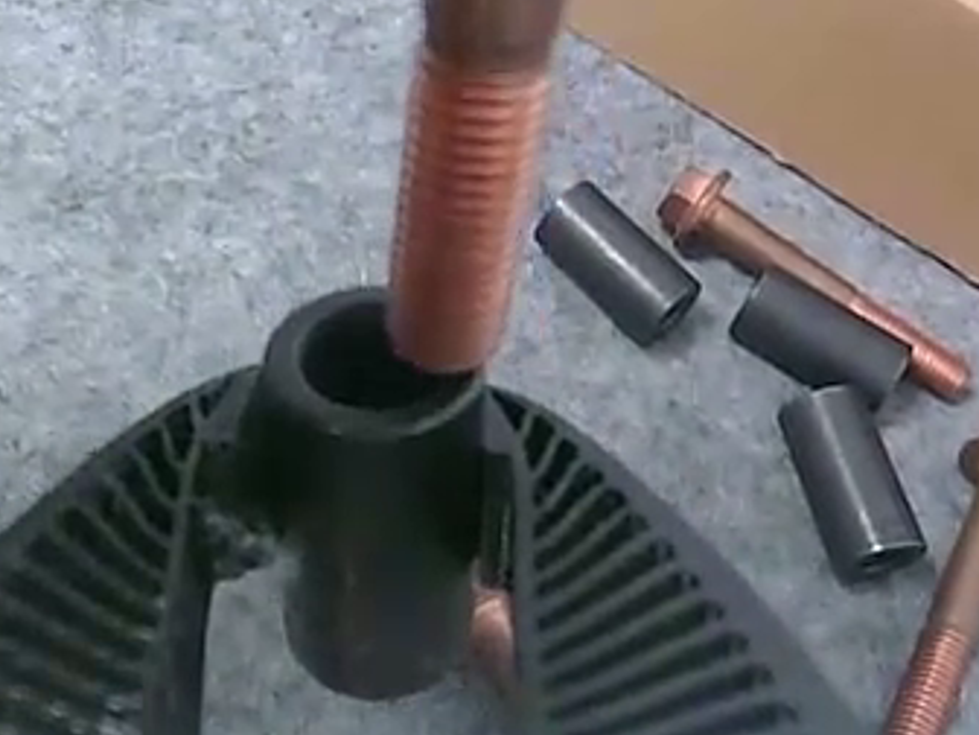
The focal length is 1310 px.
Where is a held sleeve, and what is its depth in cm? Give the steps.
Position in the image: (368, 497)
Edge pixels: (237, 490), (482, 495)
Span in the image = sqrt((482 - 237)**2 + (495 - 490)**2) = 245 px
Physical span ~ 2.2 cm
Depth = focal length * physical span / span in the image = 1310 * 2.2 / 245 = 11.8 cm
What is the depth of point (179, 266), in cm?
27.6
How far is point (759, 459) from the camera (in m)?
0.270
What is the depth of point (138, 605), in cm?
9.4
